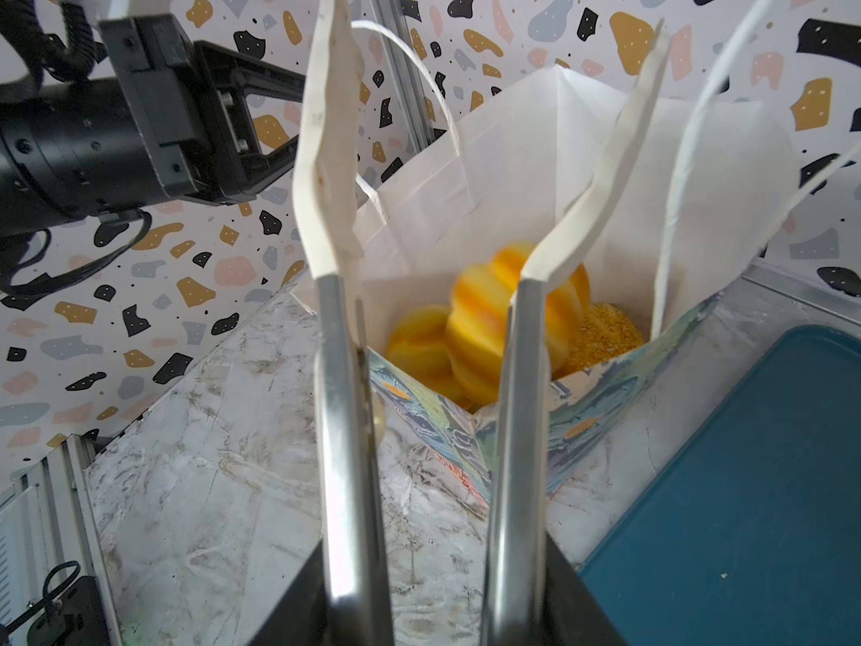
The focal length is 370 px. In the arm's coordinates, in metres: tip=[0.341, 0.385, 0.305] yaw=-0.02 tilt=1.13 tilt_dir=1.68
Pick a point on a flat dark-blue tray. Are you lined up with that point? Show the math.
Flat dark-blue tray: at (799, 481)
Going straight down, the gripper lands at: (431, 533)
Offset right in the picture ≈ 0.240 m
Offset up in the picture ≈ 0.066 m
Picture right, in the arm's axes = (cos(yaw), sin(yaw)) = (cos(-0.02), sin(-0.02)) = (1.000, -0.020)
Picture up, in the arm's axes = (-sin(yaw), cos(yaw)) = (0.020, 1.000)
Move = offset right * picture right + offset up * picture up = 0.240 * (1.000, -0.020) + 0.066 * (0.020, 1.000) = (0.241, 0.061) m
Target = tip + move = (0.341, 0.385) + (0.241, 0.061) = (0.582, 0.446) m
Distance to move = sqrt(0.241^2 + 0.061^2) = 0.249 m
Lined up (within 0.02 m)? 0.249 >= 0.02, so no
